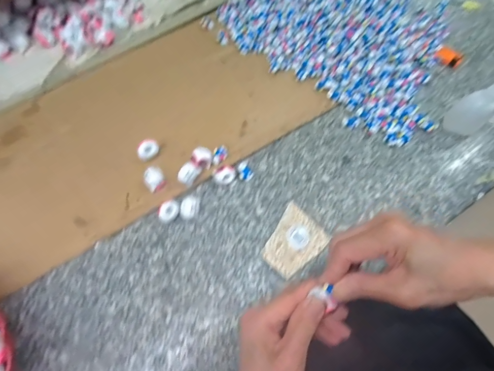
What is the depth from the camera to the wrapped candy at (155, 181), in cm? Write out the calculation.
Opposite edges: (153, 166), (153, 192)
Actual size across the line of sight ≈ 3.2 cm
Apparent size = 192 − 166 = 26 px
Focal length ≈ 320 px
Depth = focal length × actual size ÷ apparent size = 320 × 3.2 ÷ 26 = 39.4 cm
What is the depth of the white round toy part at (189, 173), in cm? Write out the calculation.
Opposite edges: (195, 163), (182, 183)
Actual size across the line of sight ≈ 2.9 cm
Apparent size = √((195 − 182)² + (183 − 163)²) = 24 px
Depth = focal length × actual size ÷ apparent size = 320 × 2.9 ÷ 24 = 38.7 cm
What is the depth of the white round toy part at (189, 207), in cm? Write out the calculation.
Opposite edges: (189, 195), (189, 219)
Actual size across the line of sight ≈ 2.8 cm
Apparent size = 219 − 195 = 24 px
Depth = focal length × actual size ÷ apparent size = 320 × 2.8 ÷ 24 = 37.3 cm
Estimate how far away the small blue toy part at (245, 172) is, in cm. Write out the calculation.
Opposite edges: (238, 163), (249, 180)
Actual size across the line of sight ≈ 2.4 cm
Apparent size = √((249 − 238)² + (180 − 163)²) = 20 px
Depth = focal length × actual size ÷ apparent size = 320 × 2.4 ÷ 20 = 38.4 cm
